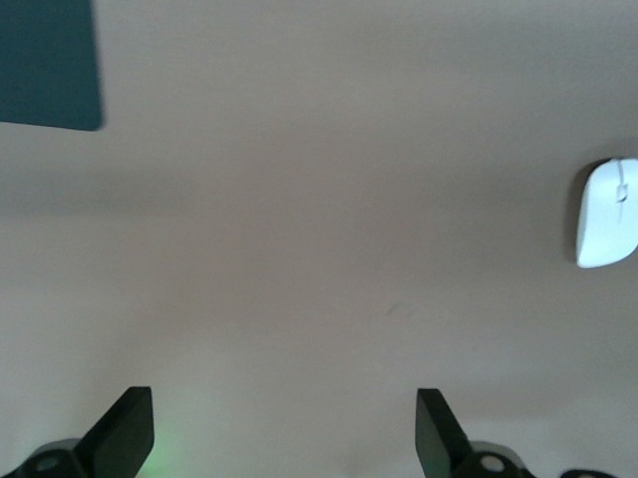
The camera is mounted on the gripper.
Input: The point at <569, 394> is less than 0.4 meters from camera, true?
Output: No
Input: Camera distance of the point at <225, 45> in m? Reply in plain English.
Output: The camera depth at the point at <225, 45> is 0.337 meters.
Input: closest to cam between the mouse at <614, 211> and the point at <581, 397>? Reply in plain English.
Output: Comparing the mouse at <614, 211> and the point at <581, 397>, the smaller distance from the camera belongs to the mouse at <614, 211>.
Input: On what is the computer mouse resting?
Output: On a plain, pale surface
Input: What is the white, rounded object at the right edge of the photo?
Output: It is a white computer mouse with a scroll wheel.
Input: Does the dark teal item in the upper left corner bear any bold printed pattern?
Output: No, its visible surface is a plain dark teal without any bold printed pattern.
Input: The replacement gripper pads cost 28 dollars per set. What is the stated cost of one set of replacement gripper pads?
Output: 28 dollars
